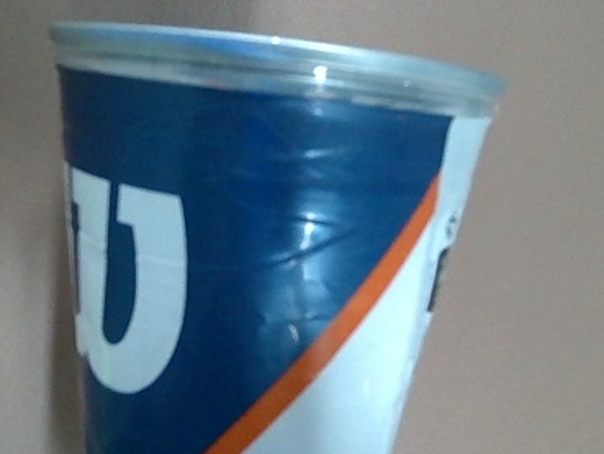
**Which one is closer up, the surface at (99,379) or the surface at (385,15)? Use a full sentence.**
Of the surface at (385,15) and the surface at (99,379), the one nearer the lens is the surface at (99,379).

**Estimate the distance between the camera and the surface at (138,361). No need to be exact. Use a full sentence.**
The distance between the camera and the surface at (138,361) comes out to 9 centimeters.

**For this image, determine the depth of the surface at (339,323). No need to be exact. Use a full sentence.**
The distance from the camera to the surface at (339,323) is 9 centimeters.

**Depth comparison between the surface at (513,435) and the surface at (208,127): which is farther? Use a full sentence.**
Checking the surface at (513,435) against the surface at (208,127), the farther from the camera turns out to be the surface at (513,435).

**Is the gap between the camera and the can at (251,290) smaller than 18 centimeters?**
yep

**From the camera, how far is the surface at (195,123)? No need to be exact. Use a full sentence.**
From where the picture was taken, the surface at (195,123) is about 9 centimeters away.

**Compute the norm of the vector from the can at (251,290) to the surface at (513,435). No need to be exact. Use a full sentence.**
The vector from the can at (251,290) to the surface at (513,435) has a length of 24 centimeters.

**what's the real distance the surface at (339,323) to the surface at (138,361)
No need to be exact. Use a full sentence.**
The actual distance between the surface at (339,323) and the surface at (138,361) is close to 3 centimeters.

